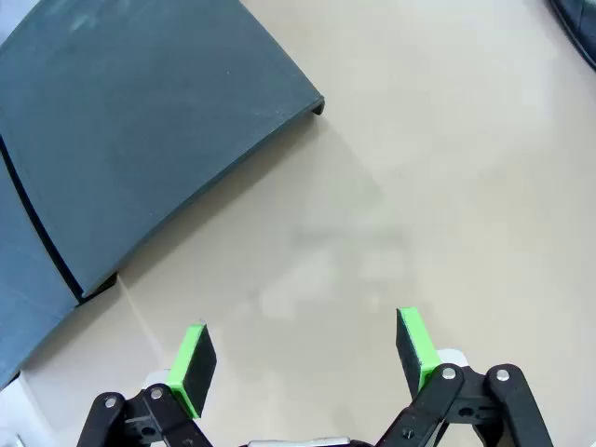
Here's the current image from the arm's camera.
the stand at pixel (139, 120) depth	19.7 centimeters.
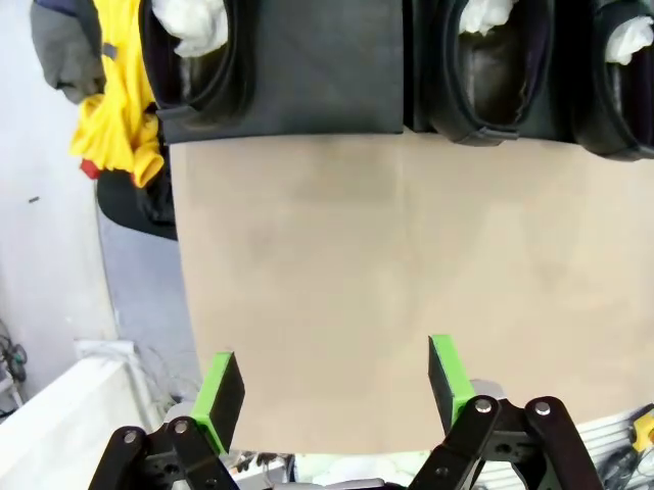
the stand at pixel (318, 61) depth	27.6 centimeters.
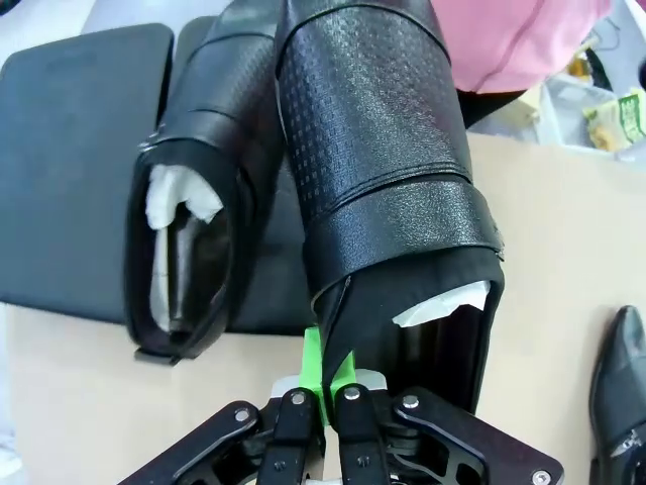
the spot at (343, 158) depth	10.9 centimeters.
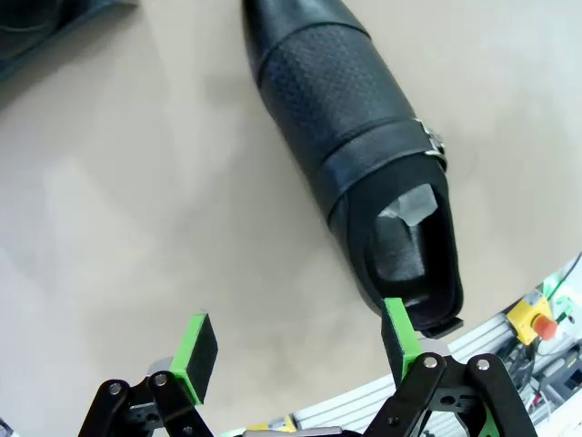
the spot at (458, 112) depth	24.6 centimeters.
